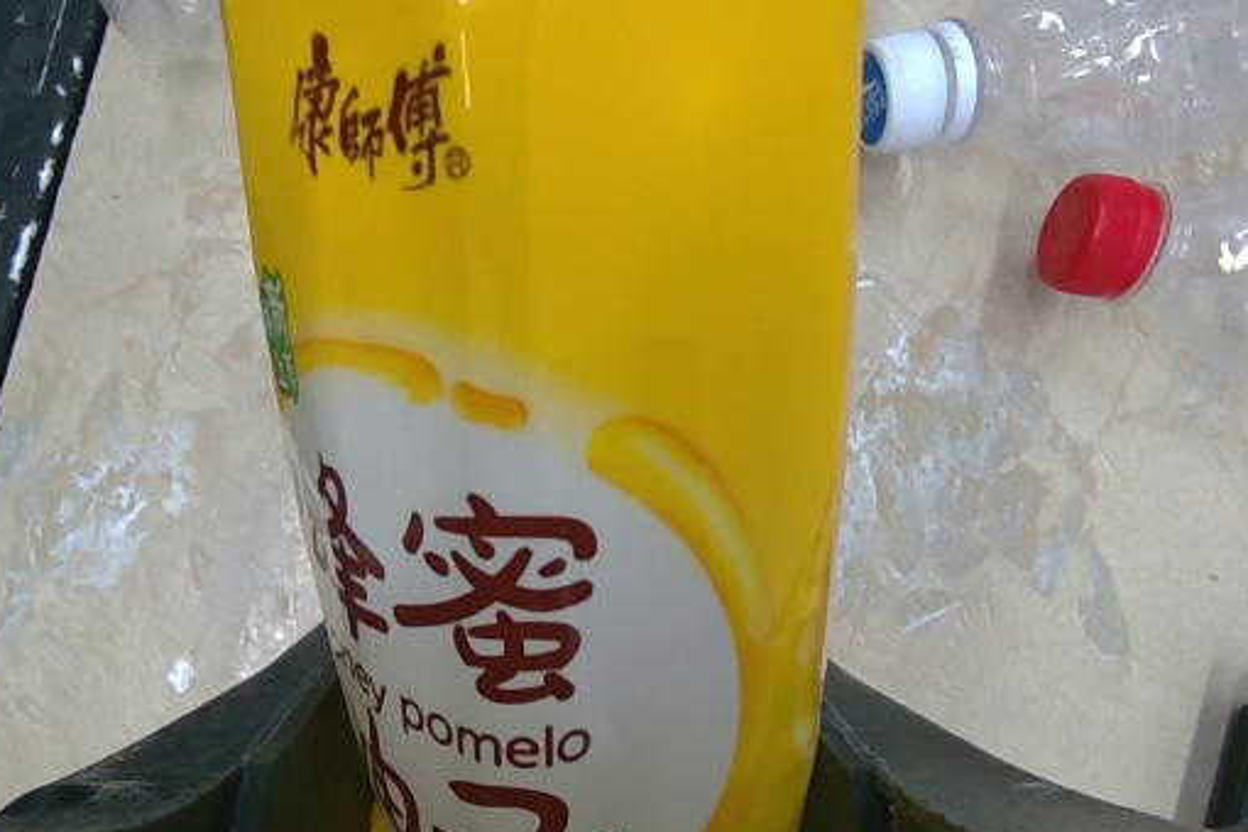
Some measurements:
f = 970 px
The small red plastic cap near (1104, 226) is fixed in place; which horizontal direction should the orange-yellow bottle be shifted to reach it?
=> right
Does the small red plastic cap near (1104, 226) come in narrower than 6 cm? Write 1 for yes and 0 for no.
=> 1
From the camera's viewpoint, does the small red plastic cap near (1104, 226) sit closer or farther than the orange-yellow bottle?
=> farther
